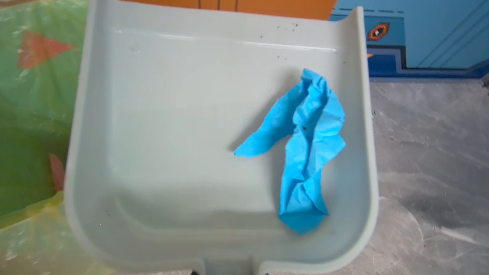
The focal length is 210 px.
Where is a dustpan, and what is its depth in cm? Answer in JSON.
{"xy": [179, 113], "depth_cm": 11.6}
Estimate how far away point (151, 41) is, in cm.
11.6
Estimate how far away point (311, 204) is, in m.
0.113
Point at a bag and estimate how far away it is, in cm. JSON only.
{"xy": [2, 113], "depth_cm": 25.3}
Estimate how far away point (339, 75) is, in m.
0.135
